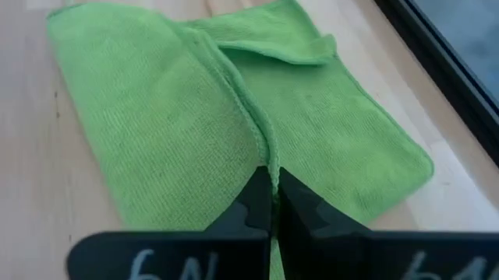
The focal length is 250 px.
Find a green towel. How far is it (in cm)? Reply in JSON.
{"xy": [224, 94], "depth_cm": 16.2}
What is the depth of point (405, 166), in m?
0.178
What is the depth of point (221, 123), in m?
0.158
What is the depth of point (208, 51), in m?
0.169
